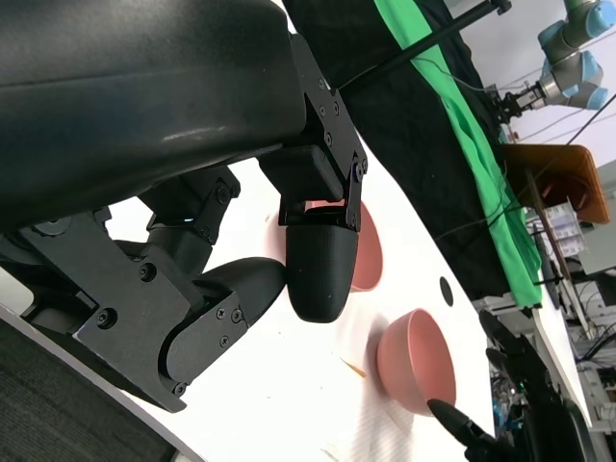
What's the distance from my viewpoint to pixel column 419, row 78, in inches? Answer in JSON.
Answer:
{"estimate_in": 34.7}
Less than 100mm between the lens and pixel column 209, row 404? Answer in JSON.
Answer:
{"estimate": false}
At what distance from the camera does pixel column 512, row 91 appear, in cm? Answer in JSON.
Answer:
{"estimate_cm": 128.7}
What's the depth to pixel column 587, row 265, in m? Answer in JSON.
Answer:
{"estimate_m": 1.376}
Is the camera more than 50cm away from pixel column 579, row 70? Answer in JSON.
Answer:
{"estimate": true}
